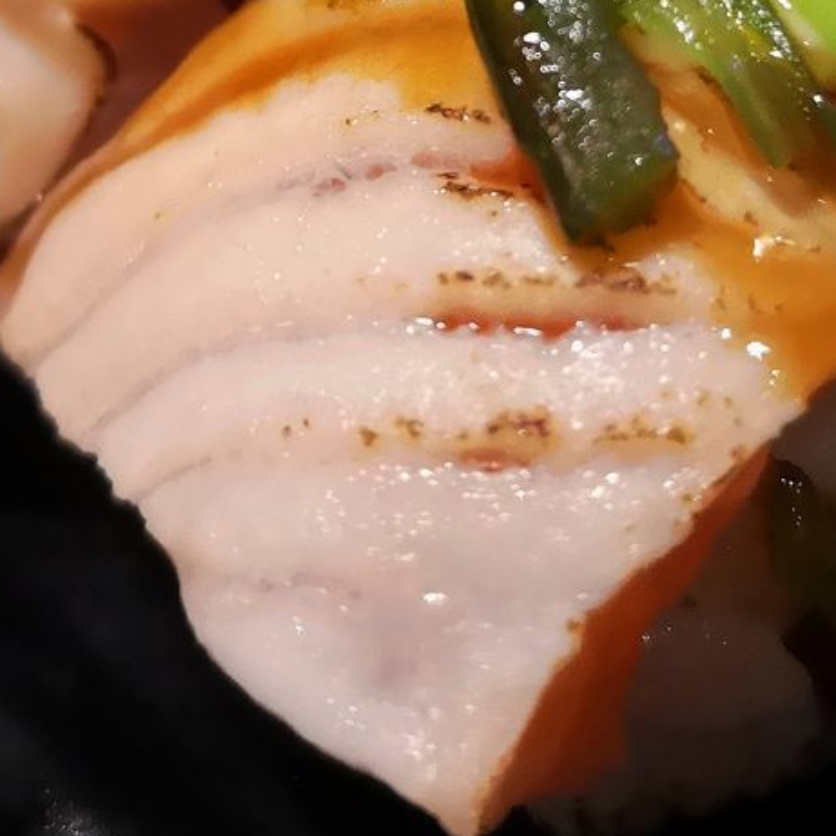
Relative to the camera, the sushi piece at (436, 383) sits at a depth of twelve centimetres.
